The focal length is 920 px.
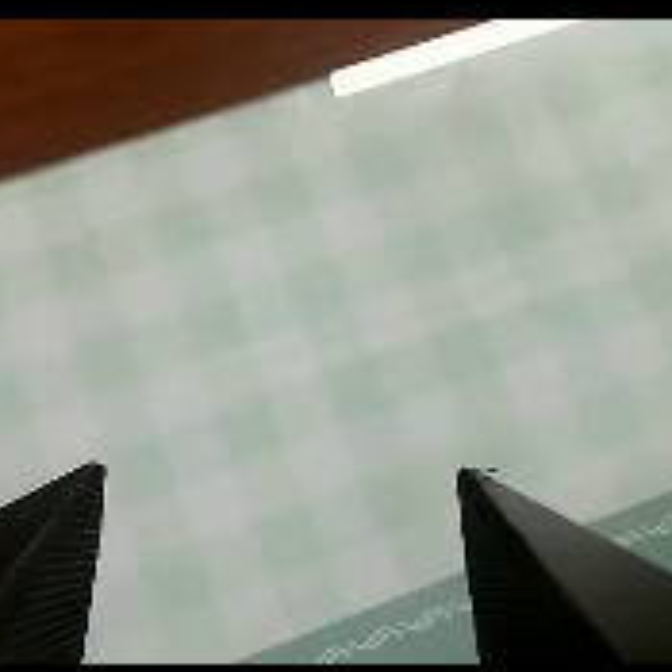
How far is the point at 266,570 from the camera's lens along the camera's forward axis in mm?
593

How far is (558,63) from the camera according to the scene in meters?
0.717

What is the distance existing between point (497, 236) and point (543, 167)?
67mm

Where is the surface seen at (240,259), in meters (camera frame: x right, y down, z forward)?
(-0.068, -0.055, 0.656)

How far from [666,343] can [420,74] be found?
26.8 cm

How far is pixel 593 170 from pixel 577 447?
0.686 feet

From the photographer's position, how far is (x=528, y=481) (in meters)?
0.624

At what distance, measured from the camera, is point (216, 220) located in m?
0.663

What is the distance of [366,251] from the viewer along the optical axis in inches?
26.17

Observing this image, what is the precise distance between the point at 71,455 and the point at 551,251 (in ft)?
1.202

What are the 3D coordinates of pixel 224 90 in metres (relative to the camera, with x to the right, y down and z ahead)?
(-0.083, -0.184, 0.692)

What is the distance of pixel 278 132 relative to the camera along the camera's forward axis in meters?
0.686

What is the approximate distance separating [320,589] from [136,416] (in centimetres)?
16.8

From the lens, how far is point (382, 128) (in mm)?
692

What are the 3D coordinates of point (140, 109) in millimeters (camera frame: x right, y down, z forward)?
(-145, -168, 681)

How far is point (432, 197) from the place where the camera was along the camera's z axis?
2.230 feet

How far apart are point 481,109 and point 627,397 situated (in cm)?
23.9

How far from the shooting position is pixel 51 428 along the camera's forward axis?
61.2 centimetres
